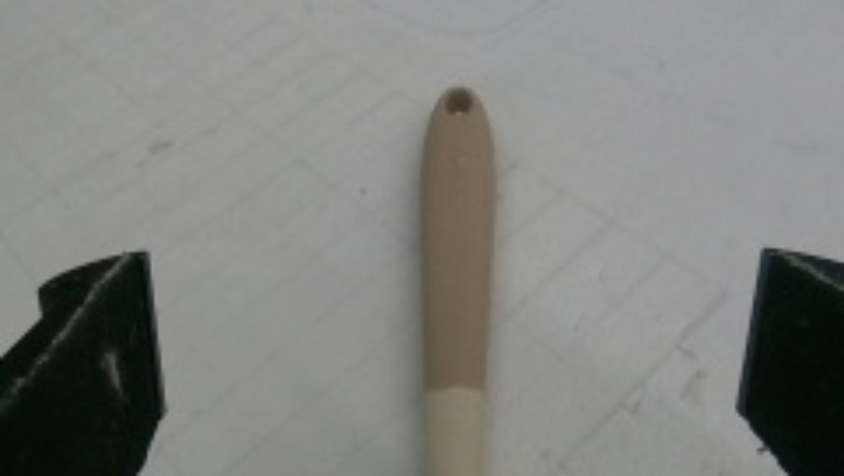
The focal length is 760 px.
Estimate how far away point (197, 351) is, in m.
0.22
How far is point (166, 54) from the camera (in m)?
0.32
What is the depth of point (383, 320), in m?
0.22
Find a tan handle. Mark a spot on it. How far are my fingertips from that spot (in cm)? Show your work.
Where the fingertips would meet: pixel (431, 309), depth ≈ 11.2 cm
Tan handle: pixel (460, 148), depth ≈ 24.2 cm
Forward = object depth − fingertip depth = 24.2 − 11.2 = 13.0 cm
Right of the fingertips ≈ 2.0 cm
Down from the fingertips ≈ -4.3 cm
Straight-line distance = √(forward² + right² + down²) = √(13.0² + 2.0² + (-4.3)²) = 13.8 cm
